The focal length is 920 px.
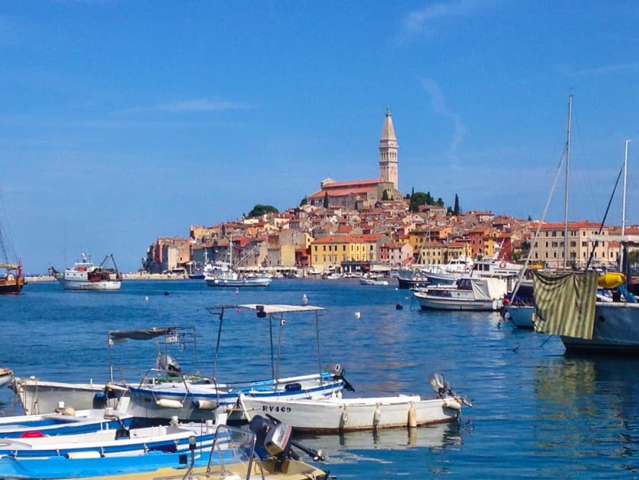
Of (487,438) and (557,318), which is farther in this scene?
(557,318)

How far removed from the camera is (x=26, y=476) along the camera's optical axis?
35.5ft

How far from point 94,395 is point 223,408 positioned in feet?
11.0

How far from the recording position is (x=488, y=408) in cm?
2037

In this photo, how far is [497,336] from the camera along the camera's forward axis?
135ft

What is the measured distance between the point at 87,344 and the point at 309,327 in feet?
47.8

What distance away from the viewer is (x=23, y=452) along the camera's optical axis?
11.2 metres

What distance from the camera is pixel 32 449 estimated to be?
1131 centimetres

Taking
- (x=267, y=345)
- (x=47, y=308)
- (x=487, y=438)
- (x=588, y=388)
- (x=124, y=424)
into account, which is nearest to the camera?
(x=124, y=424)

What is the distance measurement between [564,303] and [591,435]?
12.2 metres

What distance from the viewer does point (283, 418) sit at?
1648 centimetres

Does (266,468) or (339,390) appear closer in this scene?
(266,468)

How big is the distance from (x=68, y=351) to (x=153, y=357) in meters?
3.40

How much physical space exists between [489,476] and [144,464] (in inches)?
211

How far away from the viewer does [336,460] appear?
1479 centimetres

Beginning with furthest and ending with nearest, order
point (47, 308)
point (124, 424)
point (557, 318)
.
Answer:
point (47, 308)
point (557, 318)
point (124, 424)

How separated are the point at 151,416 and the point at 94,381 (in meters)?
8.48

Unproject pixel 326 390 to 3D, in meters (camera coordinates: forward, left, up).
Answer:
(18.45, -0.13, -3.02)

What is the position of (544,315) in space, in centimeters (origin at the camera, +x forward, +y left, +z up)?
(2958, -722, -240)

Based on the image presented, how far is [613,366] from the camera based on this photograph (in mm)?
27384

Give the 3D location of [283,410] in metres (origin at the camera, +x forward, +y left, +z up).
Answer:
(16.53, 0.66, -3.07)

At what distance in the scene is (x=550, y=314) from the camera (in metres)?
29.6

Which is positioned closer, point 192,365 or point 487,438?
point 487,438
